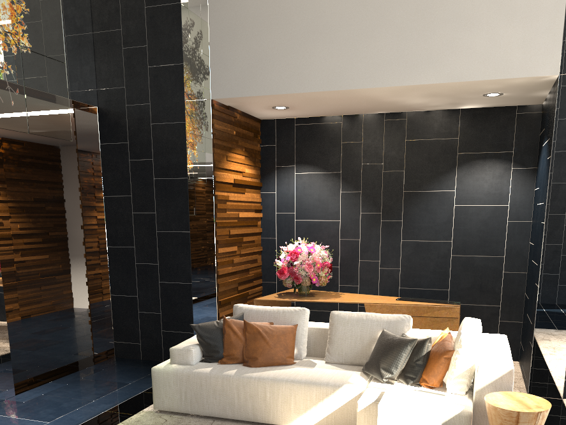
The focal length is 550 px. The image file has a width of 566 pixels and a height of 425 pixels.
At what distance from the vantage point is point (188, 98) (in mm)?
6056

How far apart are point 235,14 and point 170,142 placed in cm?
138

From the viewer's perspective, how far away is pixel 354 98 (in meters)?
5.91

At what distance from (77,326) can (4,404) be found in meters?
3.55

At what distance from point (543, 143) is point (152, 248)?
418cm

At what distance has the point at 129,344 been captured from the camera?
634 centimetres

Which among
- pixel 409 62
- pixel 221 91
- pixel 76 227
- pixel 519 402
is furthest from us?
pixel 76 227

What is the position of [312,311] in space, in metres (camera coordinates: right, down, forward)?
(0.37, 1.25, 6.94)

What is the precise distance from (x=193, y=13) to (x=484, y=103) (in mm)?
3096

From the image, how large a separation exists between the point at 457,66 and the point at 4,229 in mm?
6990

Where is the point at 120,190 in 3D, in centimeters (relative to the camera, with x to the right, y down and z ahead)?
(-179, -23, 635)

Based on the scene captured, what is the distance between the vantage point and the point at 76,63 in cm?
615

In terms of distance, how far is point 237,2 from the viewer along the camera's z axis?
587cm

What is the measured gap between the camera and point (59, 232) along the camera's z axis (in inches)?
386

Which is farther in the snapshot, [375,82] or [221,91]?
[221,91]

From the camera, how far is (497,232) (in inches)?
245

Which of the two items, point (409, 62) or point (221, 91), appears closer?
point (409, 62)

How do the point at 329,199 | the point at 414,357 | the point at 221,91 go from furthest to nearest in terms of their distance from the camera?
the point at 329,199 → the point at 221,91 → the point at 414,357

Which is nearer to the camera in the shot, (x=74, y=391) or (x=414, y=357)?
(x=414, y=357)

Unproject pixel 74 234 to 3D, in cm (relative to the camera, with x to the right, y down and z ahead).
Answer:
(-368, 40, 997)

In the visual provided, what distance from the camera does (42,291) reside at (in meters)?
9.34

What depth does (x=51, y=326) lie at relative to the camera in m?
8.25

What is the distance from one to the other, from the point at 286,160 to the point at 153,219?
1.83m
